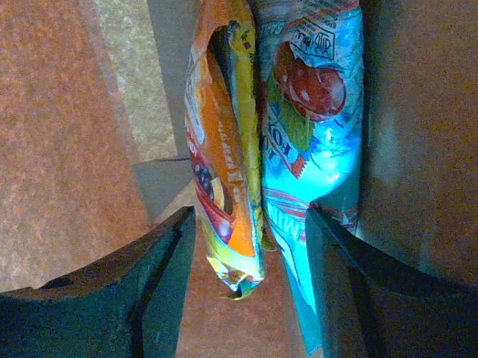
If the teal packet near <320, 128> were spun around to face directly toward the orange packet near <219, 128>, which side of the picture would it be facing, right or left?
a: left
b: right

a: left

If the teal packet near <320, 128> is struck on the side facing toward the orange packet near <219, 128>, which way does it get knocked from the camera's view, left or right?
a: left
b: right

b: right

